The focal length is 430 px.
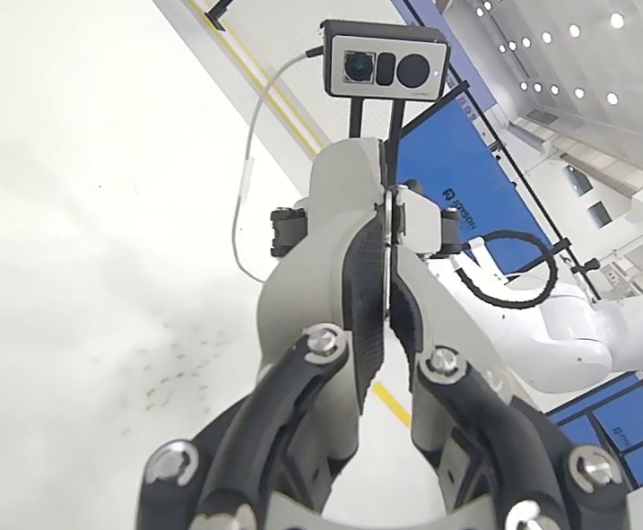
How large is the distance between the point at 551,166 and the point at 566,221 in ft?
2.742

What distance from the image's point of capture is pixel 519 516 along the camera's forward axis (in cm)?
5.8

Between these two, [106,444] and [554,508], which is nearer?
[554,508]

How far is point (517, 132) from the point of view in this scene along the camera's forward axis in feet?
19.900

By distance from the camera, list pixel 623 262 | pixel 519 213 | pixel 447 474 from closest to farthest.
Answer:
pixel 447 474 < pixel 519 213 < pixel 623 262

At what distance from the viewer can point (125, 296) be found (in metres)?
0.346

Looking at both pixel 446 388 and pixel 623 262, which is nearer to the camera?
pixel 446 388

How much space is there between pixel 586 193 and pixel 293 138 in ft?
15.717

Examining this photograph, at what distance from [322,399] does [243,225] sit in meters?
0.475

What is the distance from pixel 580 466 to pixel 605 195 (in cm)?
690.3

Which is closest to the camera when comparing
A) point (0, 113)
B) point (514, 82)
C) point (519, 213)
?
point (0, 113)

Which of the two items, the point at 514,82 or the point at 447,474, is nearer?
the point at 447,474

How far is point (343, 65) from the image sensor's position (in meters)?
0.220

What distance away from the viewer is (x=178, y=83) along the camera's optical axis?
1.947ft

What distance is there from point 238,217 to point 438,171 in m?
2.810

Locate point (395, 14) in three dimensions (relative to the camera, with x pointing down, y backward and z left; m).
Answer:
(-1.635, -2.691, -0.469)

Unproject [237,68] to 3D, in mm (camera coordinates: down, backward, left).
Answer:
(-1320, -2933, 566)

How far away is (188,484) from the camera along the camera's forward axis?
0.075 m

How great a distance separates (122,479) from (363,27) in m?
0.293

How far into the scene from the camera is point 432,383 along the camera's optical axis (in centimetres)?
8.0

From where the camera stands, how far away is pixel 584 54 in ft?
17.443

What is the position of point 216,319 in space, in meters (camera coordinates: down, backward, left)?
(0.050, -0.410, 0.095)

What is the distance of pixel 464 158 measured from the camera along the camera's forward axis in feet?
9.867
